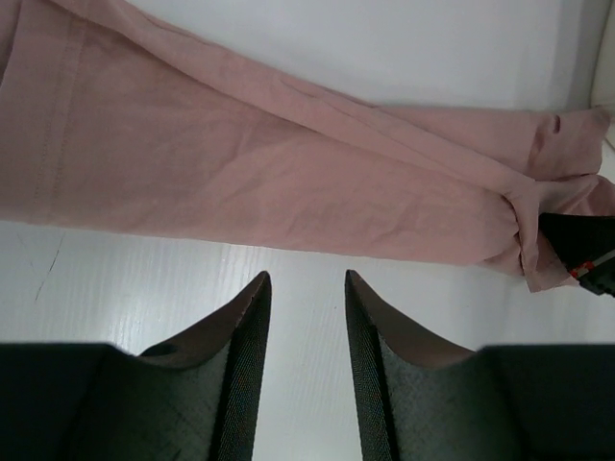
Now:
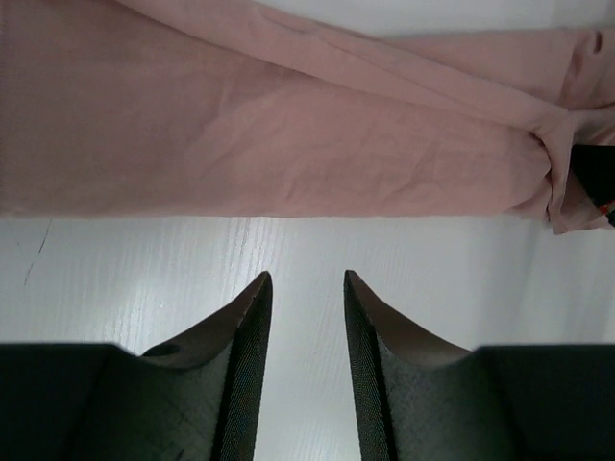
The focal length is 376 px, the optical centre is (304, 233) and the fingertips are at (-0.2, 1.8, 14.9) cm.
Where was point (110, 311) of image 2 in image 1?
[113, 324]
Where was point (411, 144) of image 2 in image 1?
[398, 196]
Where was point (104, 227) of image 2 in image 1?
[109, 248]
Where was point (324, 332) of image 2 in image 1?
[311, 345]
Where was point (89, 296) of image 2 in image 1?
[94, 309]
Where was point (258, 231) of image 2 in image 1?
[248, 254]
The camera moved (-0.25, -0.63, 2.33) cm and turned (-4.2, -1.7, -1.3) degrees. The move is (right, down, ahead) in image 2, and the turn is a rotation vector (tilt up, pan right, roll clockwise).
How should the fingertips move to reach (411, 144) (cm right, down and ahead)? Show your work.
In image 1: (398, 196)
Lens distortion: too large to triangulate
Depth by eye: about 28.1 cm
Right of the camera = (x - centre x) * depth / focal length = (411 - 304) * 28.1 / 376 = 8.0 cm
Down from the camera = (y - centre y) * depth / focal length = (144 - 233) * 28.1 / 376 = -6.7 cm
Offset = (right, down, depth) - fingertips = (8.0, -6.7, 28.1) - (-0.2, 1.8, 14.9) = (8.2, -8.5, 13.2) cm
Would the fingertips close on that exact spot? no
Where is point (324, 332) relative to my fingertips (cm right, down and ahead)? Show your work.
In image 1: (311, 345)
Lens distortion: small
Corrected for the turn = (311, 345) rotated by (4.2, 1.7, 1.3) degrees = (320, 316)
Disparity in y = 316 - 332 = -16 px
Pixels from centre = 316 - 233 = 83 px
Depth = (focal length * move down - pixels from centre * move ahead) / disparity = (376 * (-0.63) - 83 * 2.33) / (-16) = (-236.88 - 193.39) / (-16) = -430.27 / (-16) = 26.9 cm
Right of the camera = (x - centre x) * depth / focal length = (324 - 304) * 26.9 / 376 = 1.4 cm
Down from the camera = (y - centre y) * depth / focal length = (332 - 233) * 26.9 / 376 = 7.1 cm
Offset = (right, down, depth) - fingertips = (1.4, 7.1, 26.9) - (-0.2, 1.8, 14.9) = (1.6, 5.3, 12.0) cm
Would the fingertips close on that exact spot? no
